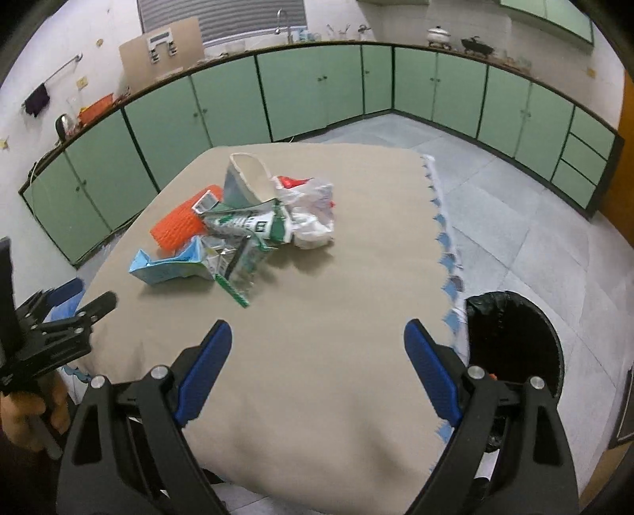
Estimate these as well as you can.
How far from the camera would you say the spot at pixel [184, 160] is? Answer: about 1293 millimetres
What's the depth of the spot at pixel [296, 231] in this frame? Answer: about 254 millimetres
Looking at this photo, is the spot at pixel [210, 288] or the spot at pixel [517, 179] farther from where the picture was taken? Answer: the spot at pixel [517, 179]
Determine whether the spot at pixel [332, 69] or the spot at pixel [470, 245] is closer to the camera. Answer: the spot at pixel [470, 245]
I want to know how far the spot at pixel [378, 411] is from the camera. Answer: about 170 millimetres
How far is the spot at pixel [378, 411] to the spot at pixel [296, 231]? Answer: about 192 millimetres
